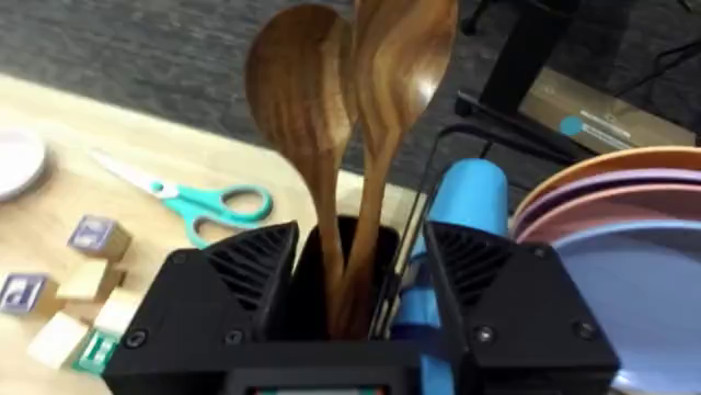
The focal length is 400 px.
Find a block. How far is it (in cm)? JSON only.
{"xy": [101, 239], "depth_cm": 33.1}
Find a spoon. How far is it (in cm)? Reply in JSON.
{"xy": [298, 87], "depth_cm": 19.7}
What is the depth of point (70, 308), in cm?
32.4
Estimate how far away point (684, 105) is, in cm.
207.0
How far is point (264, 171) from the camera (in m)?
0.418
